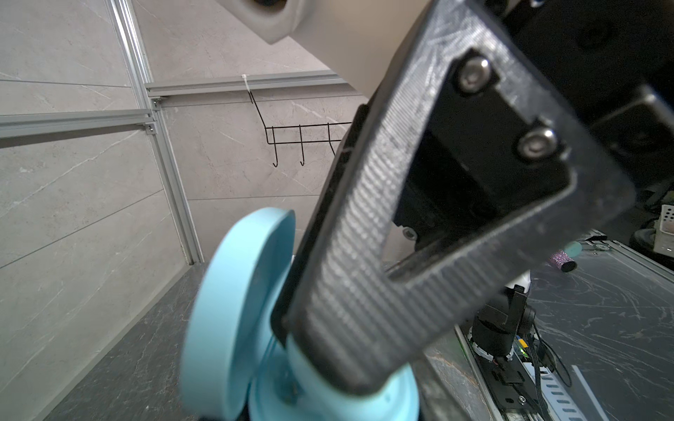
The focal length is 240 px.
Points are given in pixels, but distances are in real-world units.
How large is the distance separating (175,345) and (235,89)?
0.564 m

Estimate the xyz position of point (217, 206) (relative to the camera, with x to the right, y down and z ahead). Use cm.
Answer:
(-37.9, 1.6, 74.8)

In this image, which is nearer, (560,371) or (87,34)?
(560,371)

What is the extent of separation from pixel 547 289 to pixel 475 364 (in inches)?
12.36

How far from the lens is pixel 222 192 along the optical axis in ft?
2.393

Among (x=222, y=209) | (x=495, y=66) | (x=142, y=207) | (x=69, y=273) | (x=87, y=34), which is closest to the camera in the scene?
(x=495, y=66)

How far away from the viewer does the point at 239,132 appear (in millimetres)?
663

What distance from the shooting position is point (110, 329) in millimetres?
524

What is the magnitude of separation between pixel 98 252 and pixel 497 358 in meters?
0.818

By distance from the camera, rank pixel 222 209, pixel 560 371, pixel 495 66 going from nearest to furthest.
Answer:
pixel 495 66, pixel 560 371, pixel 222 209

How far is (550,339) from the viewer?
1.490ft

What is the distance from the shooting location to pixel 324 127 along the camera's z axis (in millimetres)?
644

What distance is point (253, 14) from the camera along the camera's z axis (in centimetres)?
8.5

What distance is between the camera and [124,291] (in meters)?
0.560

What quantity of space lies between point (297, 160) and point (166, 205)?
41.1 cm

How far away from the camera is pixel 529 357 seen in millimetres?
424

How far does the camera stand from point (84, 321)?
47.7cm

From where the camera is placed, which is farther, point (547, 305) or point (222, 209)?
point (222, 209)

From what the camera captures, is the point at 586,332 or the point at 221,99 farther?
the point at 221,99

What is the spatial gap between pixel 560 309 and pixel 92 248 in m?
1.013

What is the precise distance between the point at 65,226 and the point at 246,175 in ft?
1.236

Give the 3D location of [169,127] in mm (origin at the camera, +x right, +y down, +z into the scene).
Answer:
(-476, -195, 669)

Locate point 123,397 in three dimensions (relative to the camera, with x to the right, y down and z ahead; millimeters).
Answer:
(-364, 315, 401)
